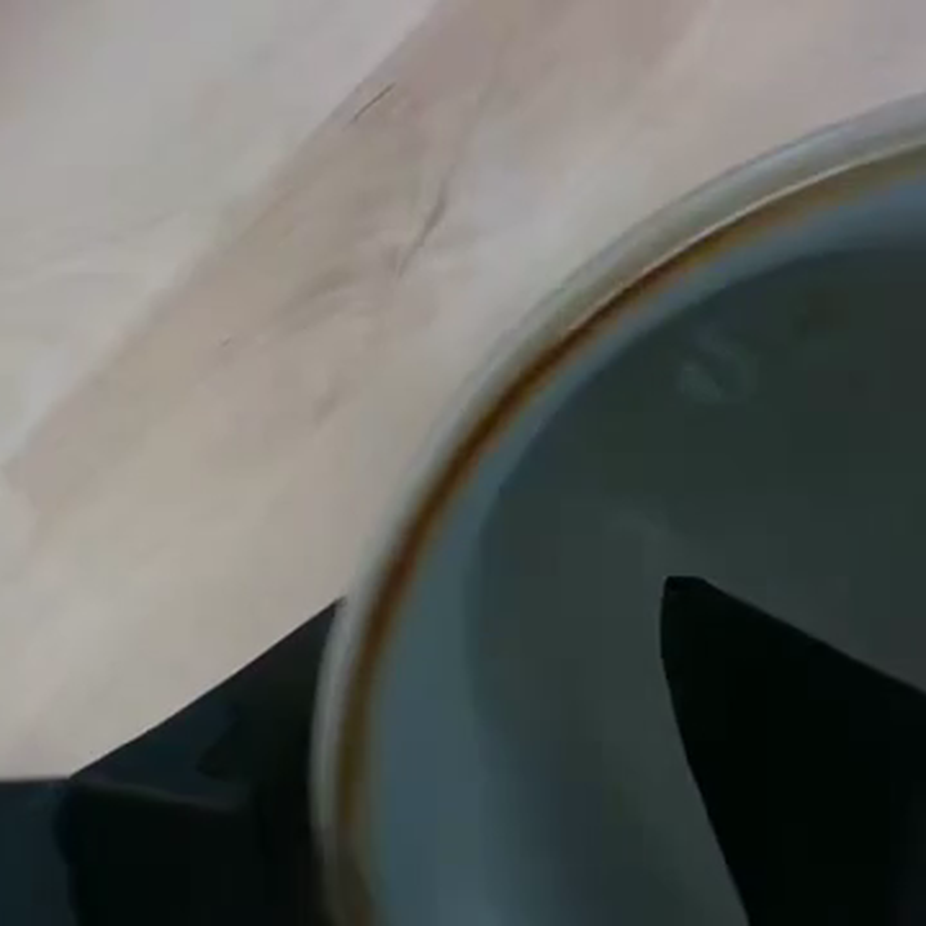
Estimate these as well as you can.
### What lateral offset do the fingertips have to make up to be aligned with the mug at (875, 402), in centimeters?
right by 7.3 cm

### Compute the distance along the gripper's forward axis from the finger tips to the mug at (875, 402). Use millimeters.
59 mm

